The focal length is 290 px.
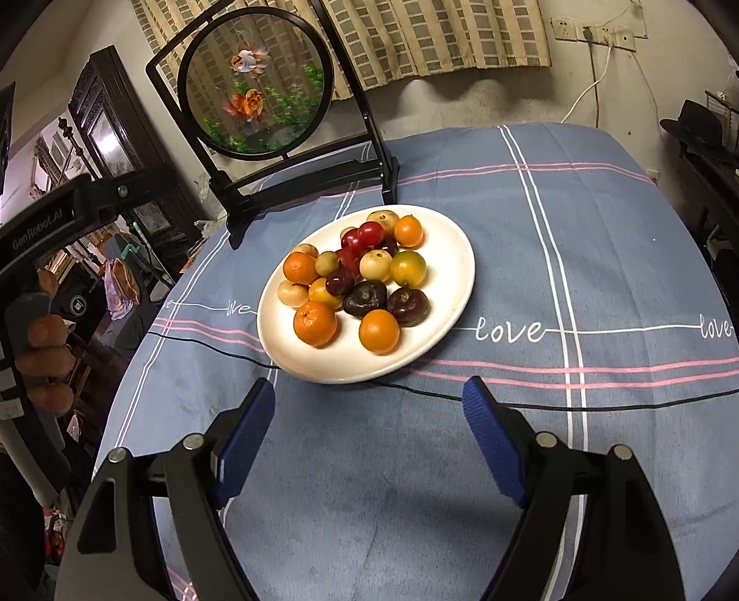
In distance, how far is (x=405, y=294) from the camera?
0.951 ft

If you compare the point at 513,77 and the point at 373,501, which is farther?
the point at 513,77

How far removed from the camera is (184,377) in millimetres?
365

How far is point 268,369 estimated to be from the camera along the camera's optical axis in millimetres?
325

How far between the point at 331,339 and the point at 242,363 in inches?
5.02

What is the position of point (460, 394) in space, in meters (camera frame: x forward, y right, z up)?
(0.230, 0.077, -0.079)

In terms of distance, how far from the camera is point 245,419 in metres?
0.086

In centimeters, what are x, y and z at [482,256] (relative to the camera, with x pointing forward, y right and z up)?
(31.1, 12.7, 5.0)

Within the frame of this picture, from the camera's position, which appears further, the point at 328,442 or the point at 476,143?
the point at 476,143

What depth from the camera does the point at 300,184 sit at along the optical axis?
52.6 cm

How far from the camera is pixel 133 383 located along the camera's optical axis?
0.402 m

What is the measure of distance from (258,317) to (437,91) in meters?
0.992

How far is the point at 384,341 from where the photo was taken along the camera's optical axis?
0.259 metres

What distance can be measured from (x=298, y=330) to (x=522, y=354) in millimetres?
216

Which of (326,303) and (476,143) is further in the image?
(476,143)

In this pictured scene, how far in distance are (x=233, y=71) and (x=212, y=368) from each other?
1.569 feet

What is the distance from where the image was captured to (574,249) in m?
0.262

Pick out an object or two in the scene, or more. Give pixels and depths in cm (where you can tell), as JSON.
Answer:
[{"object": "black-framed round goldfish screen", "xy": [255, 82], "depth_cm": 36.2}, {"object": "thin black cable", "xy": [613, 408]}, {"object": "white plate", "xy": [446, 241], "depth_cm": 32.3}]
